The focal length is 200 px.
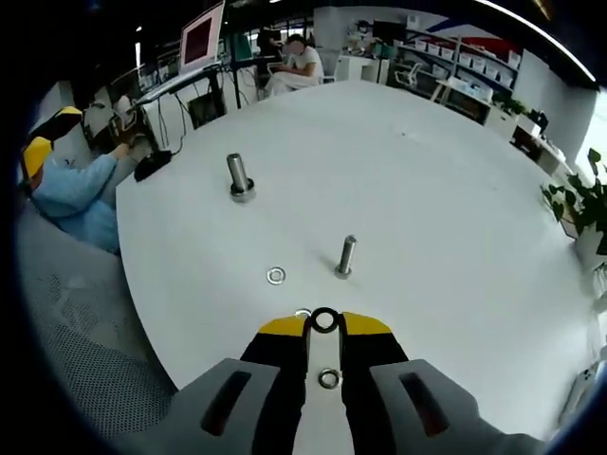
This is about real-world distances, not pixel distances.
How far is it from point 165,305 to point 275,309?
0.134 metres

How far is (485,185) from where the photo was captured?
309mm

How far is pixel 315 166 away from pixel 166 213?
25.6 centimetres

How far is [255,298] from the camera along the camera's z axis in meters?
0.181

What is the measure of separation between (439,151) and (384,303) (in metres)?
0.377

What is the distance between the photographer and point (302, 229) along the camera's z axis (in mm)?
234

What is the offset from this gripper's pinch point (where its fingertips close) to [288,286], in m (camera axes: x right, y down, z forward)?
(-0.041, 0.005, 0.062)

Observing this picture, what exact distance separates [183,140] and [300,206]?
42.8 centimetres

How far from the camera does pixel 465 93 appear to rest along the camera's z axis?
166.3 cm

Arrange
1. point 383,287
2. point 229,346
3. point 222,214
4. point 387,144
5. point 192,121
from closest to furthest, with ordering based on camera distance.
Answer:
point 229,346, point 383,287, point 222,214, point 387,144, point 192,121

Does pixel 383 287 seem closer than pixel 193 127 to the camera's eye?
Yes

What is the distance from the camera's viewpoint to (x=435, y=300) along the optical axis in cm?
17.6

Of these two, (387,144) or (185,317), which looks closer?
(185,317)

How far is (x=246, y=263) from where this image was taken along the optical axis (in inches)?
8.06

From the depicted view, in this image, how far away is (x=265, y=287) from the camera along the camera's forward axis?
18.8cm

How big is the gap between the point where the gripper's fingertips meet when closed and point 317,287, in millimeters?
63

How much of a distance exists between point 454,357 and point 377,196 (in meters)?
0.229

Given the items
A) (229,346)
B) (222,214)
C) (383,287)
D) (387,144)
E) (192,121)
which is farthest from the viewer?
(192,121)

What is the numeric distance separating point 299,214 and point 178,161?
1.073 feet

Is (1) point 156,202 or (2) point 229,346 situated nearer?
(2) point 229,346

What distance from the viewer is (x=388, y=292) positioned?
0.185m

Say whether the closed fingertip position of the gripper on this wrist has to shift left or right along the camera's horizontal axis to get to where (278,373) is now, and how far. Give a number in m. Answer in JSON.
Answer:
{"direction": "left", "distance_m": 0.025}

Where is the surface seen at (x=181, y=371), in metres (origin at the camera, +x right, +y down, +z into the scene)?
(-0.136, 0.144, 0.122)

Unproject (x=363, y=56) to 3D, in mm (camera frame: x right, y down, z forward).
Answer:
(906, -3448, 2919)

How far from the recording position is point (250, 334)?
0.158 m

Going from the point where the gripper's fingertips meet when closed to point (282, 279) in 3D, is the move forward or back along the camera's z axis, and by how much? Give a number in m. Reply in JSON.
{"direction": "forward", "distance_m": 0.067}

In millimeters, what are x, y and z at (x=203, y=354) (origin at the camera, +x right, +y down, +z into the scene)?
(-111, 124, 138)
